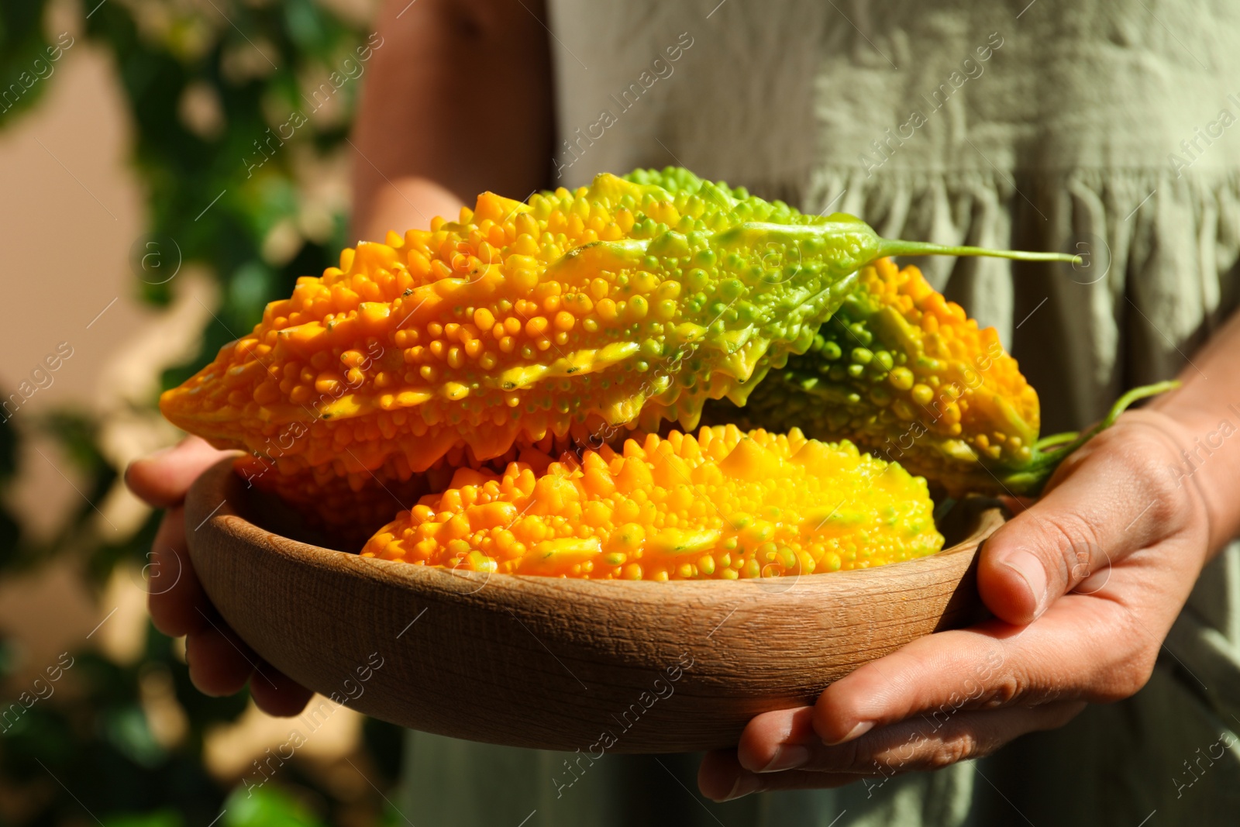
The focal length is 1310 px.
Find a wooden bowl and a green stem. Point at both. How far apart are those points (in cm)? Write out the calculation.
Wooden bowl: at (564, 635), depth ≈ 31.3 cm
Green stem: at (970, 250), depth ≈ 39.6 cm
Gap in the image plane ≈ 15.6 cm
Depth gap = 39.6 − 31.3 = 8.3 cm
Straight-line distance = √(gap in the image plane² + depth gap²) = √(15.6² + 8.3²) = 17.7 cm
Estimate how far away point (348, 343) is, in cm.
35.9
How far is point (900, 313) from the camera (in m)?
0.400
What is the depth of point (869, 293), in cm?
40.4
